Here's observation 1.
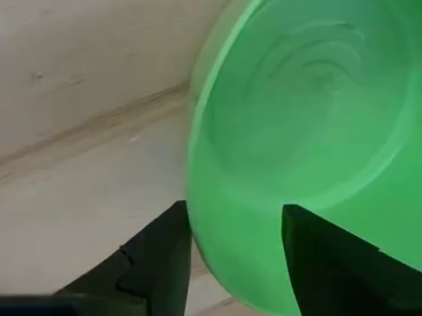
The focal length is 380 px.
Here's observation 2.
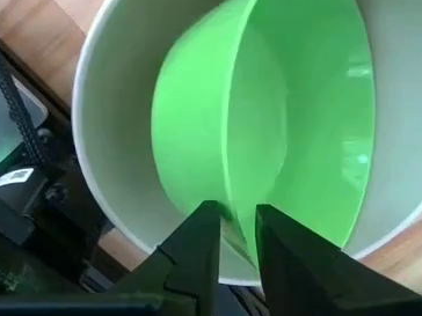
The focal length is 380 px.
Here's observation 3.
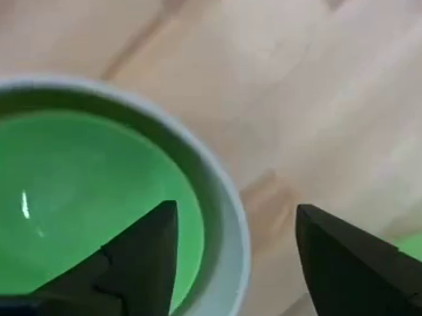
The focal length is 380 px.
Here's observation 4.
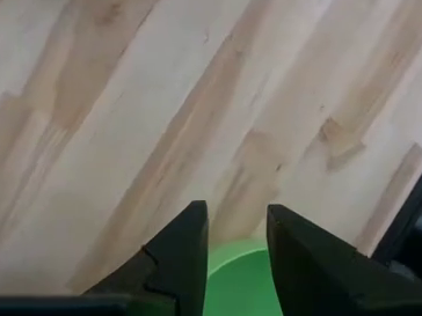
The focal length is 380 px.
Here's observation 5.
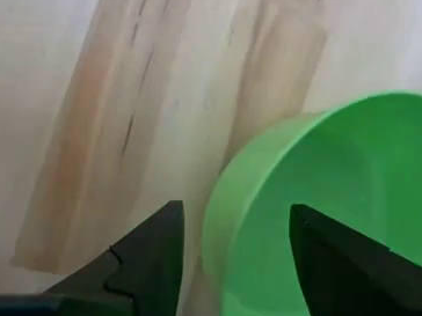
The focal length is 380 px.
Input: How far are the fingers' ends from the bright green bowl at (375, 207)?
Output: approximately 97 millimetres
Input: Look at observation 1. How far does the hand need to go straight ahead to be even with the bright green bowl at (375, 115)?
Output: approximately 45 millimetres
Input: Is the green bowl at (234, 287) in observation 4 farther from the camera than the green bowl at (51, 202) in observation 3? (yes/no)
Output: yes
